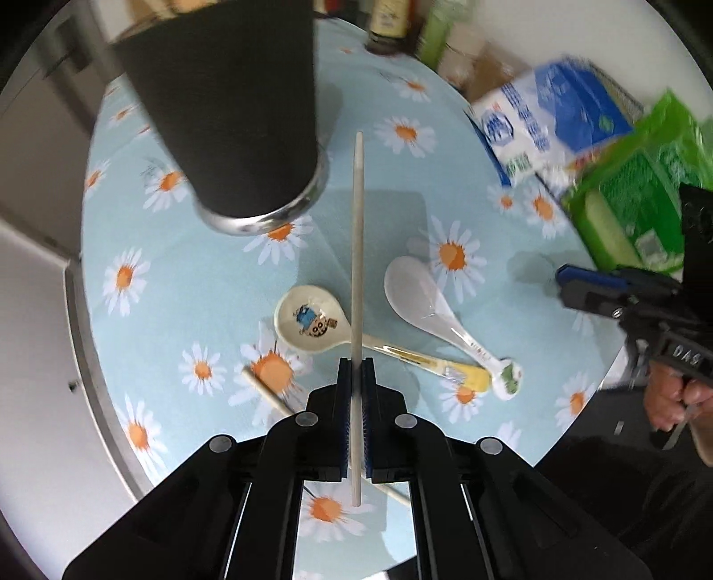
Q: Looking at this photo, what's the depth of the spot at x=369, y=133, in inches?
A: Approximately 8.9 inches
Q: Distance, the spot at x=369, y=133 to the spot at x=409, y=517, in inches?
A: Approximately 12.8 inches
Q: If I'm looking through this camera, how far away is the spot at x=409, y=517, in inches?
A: Approximately 6.0 inches
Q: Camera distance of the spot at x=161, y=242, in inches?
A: Approximately 7.3 inches
